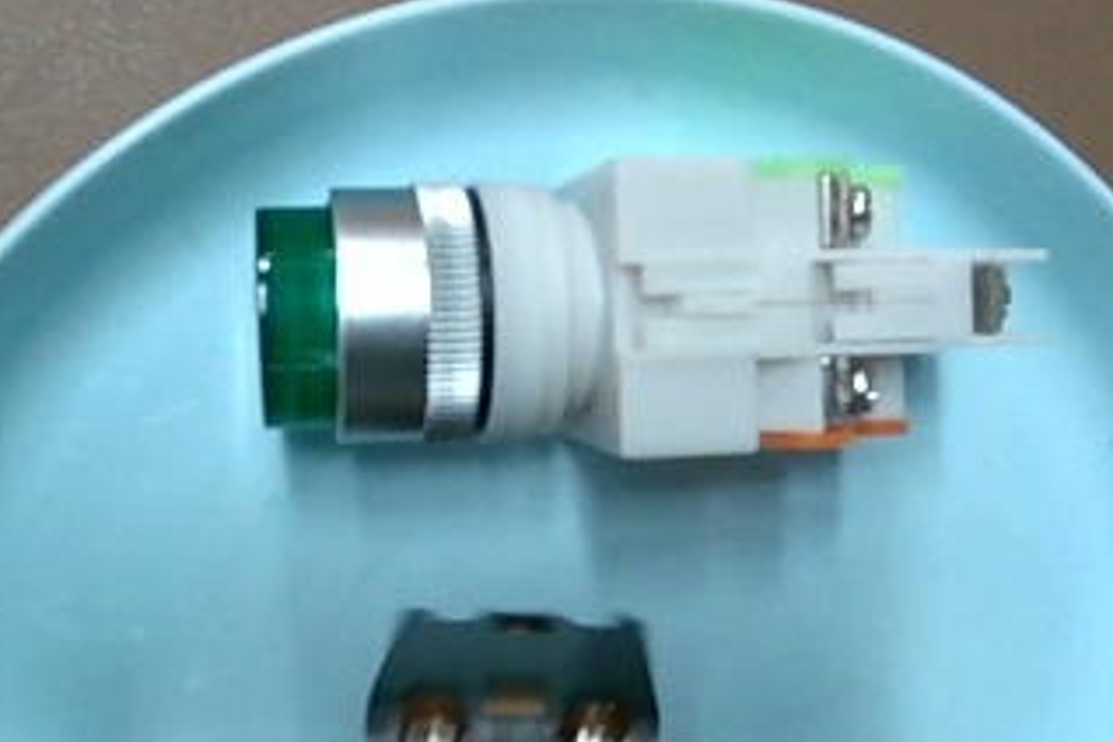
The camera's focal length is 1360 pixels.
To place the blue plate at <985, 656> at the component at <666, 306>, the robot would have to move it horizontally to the left in the image.
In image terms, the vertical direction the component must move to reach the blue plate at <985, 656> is down.
